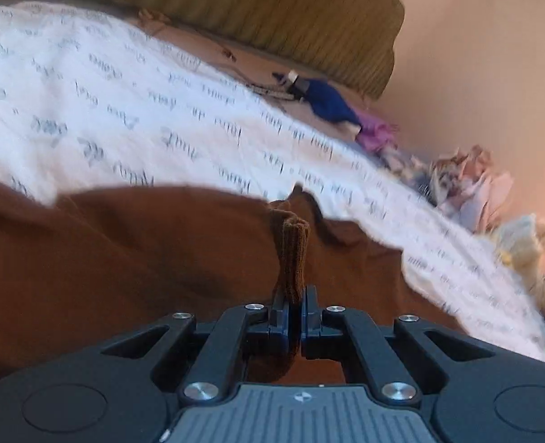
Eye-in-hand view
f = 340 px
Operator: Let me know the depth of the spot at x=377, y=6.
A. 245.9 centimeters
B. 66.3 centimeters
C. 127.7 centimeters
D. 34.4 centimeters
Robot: C
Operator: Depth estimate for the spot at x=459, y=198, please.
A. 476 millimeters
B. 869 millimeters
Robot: B
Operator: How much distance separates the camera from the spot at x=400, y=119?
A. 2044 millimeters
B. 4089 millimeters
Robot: A
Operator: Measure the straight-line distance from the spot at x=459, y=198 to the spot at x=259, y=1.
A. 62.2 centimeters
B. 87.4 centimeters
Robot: B
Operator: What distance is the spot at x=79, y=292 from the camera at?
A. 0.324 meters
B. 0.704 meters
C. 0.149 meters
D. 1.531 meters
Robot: C
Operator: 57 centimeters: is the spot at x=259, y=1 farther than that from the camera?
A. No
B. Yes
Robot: B
